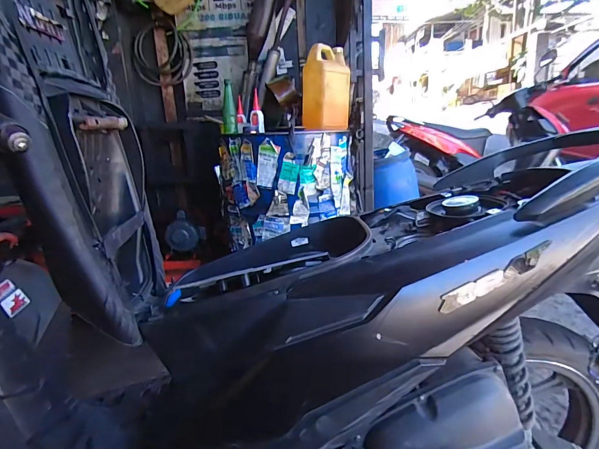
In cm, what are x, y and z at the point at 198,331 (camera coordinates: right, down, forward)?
(-14.7, 15.7, 50.1)

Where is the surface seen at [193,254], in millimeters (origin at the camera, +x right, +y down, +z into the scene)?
(-489, 139, 1585)

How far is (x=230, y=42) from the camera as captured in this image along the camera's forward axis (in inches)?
66.17

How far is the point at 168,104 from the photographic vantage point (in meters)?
1.737

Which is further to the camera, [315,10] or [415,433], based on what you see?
[315,10]

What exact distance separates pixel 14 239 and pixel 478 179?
82.0 cm

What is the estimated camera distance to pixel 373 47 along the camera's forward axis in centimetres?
140.7

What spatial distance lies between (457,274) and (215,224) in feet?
4.133

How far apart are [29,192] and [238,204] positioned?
2.967ft

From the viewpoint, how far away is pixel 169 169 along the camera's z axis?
1749 millimetres

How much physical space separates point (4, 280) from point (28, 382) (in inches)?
7.82

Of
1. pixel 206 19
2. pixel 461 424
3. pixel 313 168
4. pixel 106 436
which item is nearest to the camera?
pixel 461 424

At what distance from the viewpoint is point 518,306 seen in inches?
17.51

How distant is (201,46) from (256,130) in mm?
712

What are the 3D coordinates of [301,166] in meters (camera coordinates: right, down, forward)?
(0.008, -0.214, 1.261)

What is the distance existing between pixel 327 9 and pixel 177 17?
71.5 cm

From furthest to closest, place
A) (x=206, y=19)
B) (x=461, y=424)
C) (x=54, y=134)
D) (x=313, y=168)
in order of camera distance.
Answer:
(x=206, y=19)
(x=313, y=168)
(x=461, y=424)
(x=54, y=134)

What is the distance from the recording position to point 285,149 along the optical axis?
1.236 m

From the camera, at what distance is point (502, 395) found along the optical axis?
0.485 meters

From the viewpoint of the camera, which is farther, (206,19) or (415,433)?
(206,19)

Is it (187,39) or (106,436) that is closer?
(106,436)

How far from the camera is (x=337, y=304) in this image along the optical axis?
0.425 m

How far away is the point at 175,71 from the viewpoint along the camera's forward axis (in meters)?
1.685
